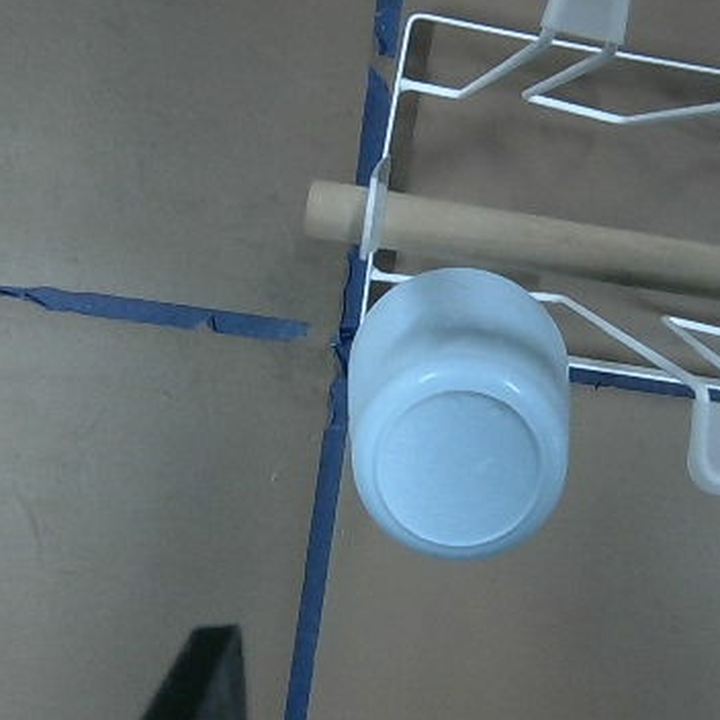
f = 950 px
The gripper's remaining advance to be level with the wooden dowel near <469, 234> is 66mm.
In its own frame, the gripper should go toward the wooden dowel near <469, 234> by 10mm to the left and 68mm up.
